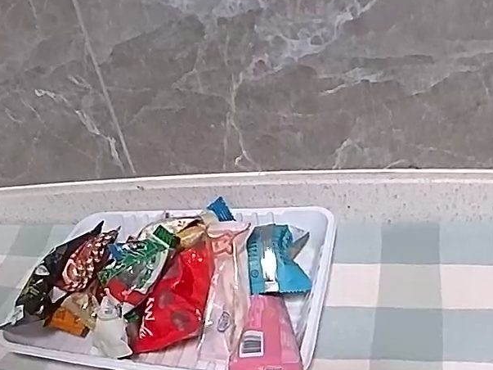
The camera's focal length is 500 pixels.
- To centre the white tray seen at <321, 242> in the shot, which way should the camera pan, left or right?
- right
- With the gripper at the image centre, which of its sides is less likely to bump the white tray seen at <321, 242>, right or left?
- left
